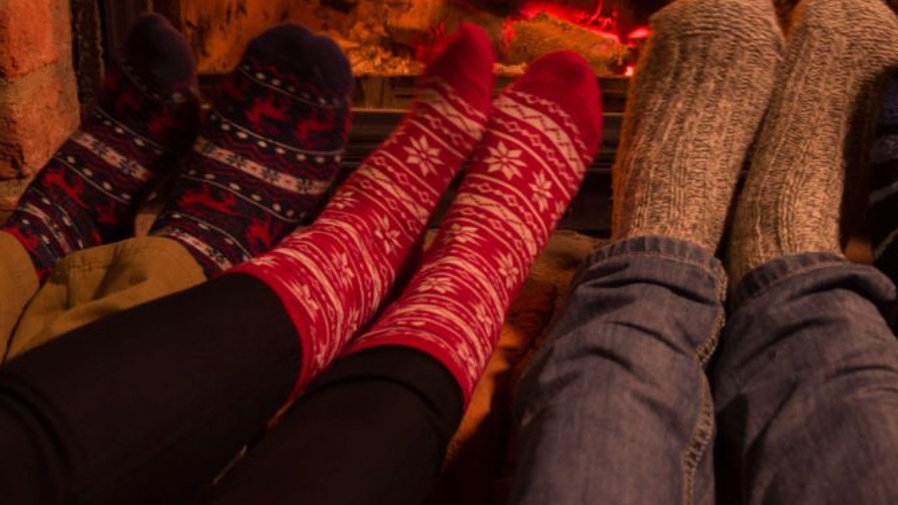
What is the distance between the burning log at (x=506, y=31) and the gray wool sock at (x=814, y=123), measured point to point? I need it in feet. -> About 1.2ft.
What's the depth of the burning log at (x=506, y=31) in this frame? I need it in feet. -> Maybe 4.8ft.
